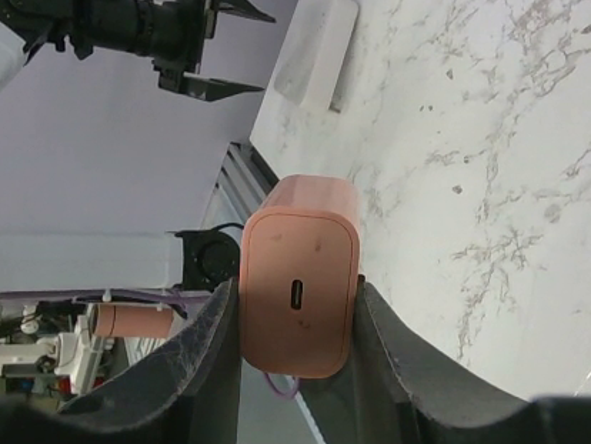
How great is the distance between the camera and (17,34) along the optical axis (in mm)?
504

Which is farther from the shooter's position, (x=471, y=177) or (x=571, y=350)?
(x=471, y=177)

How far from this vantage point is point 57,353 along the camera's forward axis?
4.850ft

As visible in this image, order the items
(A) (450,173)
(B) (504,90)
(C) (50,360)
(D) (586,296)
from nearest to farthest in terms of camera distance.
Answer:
(D) (586,296)
(B) (504,90)
(A) (450,173)
(C) (50,360)

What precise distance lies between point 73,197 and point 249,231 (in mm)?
789

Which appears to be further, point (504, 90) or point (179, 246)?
point (179, 246)

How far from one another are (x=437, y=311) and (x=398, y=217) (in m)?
0.099

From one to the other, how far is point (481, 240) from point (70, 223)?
0.657 m

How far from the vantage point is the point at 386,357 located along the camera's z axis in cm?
9.4

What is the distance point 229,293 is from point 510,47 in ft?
1.239

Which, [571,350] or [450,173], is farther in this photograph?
[450,173]

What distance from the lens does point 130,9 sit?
1.842 feet

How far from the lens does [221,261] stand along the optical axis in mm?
587

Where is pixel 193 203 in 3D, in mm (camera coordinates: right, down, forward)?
(-169, -31, 930)

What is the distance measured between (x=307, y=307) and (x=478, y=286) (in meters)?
0.328

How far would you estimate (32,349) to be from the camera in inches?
56.94

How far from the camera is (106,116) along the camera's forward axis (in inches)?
31.49

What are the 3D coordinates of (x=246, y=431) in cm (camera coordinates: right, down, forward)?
(-6.3, 26.9, 71.8)

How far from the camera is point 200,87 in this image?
2.045 ft

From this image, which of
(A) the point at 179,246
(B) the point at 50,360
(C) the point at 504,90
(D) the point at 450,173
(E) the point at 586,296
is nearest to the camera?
(E) the point at 586,296

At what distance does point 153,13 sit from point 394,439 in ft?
1.890

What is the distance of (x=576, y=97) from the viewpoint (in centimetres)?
37.2

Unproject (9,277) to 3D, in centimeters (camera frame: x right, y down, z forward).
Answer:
(-25.6, 5.0, 50.2)
